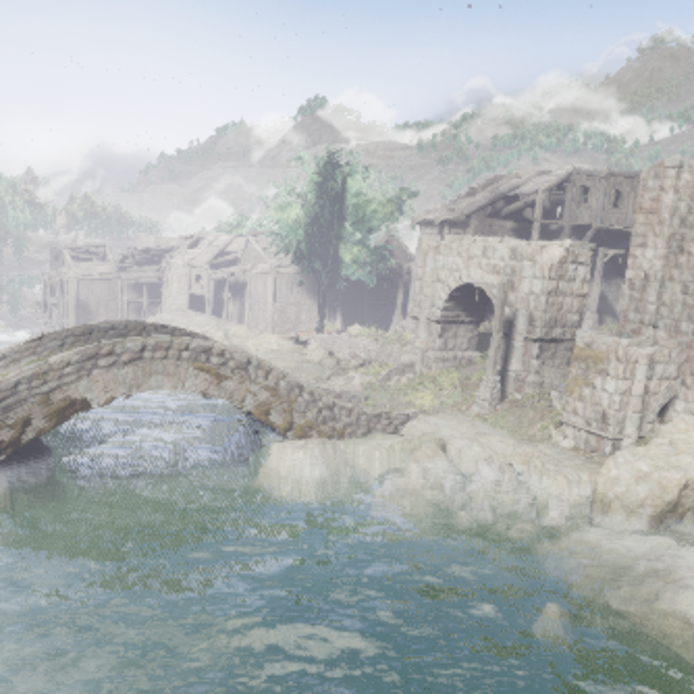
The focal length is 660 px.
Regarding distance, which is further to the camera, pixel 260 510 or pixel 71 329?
pixel 71 329

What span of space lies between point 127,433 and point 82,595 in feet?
44.7

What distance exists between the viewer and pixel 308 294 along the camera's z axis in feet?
182

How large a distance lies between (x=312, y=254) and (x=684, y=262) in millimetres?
27493

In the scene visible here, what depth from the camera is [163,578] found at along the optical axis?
49.9 ft

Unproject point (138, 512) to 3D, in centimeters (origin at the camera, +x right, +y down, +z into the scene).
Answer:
(-616, 491, 1888)

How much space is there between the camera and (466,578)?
15541 millimetres

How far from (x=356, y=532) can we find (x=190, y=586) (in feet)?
16.4

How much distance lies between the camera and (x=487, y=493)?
62.8 ft

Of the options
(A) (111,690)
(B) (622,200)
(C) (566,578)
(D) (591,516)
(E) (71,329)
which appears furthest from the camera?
(B) (622,200)

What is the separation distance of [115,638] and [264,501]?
792cm

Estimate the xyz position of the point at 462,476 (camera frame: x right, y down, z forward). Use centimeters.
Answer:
(353, 411, 2058)

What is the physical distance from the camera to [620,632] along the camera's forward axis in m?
13.3

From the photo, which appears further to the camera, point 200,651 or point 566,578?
point 566,578

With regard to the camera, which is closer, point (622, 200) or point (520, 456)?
point (520, 456)

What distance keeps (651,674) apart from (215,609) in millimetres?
8662

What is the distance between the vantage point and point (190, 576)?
15.4 m

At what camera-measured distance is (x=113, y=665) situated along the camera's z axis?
11761 millimetres

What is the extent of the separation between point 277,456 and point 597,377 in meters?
10.6

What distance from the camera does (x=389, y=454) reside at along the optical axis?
22.0 meters

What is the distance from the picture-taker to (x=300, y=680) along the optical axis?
11.8 m

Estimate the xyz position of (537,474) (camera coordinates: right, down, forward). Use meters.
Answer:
(5.76, 3.99, 20.40)

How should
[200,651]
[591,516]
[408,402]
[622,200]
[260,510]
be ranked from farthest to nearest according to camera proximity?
[622,200]
[408,402]
[260,510]
[591,516]
[200,651]
